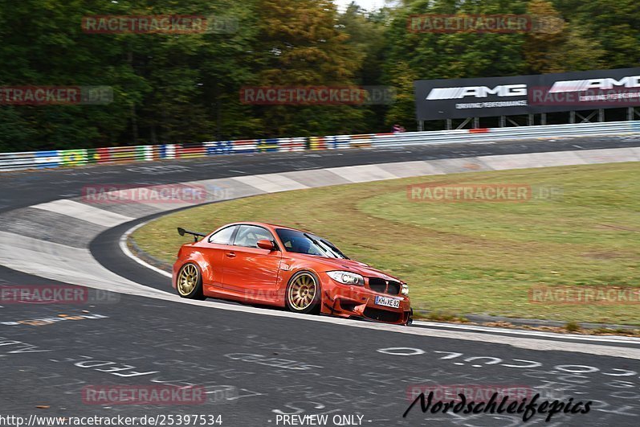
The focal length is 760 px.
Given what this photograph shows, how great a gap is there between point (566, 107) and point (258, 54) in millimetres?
22275

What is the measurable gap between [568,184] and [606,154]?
1182 centimetres

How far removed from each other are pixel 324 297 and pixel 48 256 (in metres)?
10.2

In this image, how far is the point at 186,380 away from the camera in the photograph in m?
6.32

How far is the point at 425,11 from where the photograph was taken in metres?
67.4

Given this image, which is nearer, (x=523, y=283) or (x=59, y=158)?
(x=523, y=283)

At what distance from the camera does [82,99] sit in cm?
4705

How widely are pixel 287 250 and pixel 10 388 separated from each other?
600 cm

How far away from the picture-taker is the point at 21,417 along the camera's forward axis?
5.23 metres

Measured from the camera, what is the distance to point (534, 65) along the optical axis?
62947 millimetres

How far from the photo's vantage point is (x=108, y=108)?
4802 centimetres

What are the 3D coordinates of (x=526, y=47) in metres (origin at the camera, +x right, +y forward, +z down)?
(17.14, 63.42, -13.74)

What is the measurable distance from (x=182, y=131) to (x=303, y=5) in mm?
13288

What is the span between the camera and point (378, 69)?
2731 inches

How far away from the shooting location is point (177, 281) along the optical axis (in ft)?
41.9

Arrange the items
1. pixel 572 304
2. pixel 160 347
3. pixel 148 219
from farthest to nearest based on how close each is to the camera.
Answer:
pixel 148 219, pixel 572 304, pixel 160 347

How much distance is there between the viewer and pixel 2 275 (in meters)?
12.9

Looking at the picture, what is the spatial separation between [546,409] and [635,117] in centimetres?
6234

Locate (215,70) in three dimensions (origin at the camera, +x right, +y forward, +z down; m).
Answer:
(-7.37, 53.87, -10.09)

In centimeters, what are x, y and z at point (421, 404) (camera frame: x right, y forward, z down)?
(76, 576, 144)

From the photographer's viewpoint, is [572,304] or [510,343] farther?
[572,304]

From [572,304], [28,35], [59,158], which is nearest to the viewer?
[572,304]

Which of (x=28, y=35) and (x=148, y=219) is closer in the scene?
(x=148, y=219)
